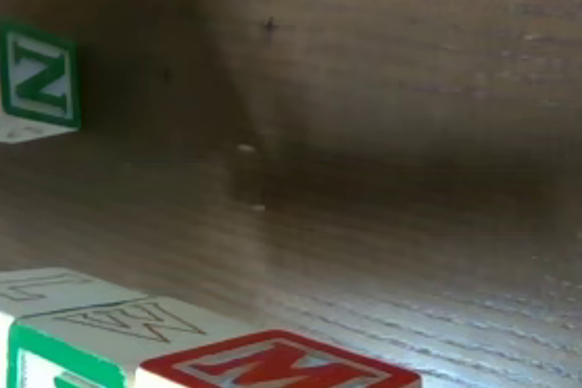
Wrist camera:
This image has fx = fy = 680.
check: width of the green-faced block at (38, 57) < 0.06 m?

Yes.

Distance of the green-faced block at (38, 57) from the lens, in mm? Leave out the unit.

205

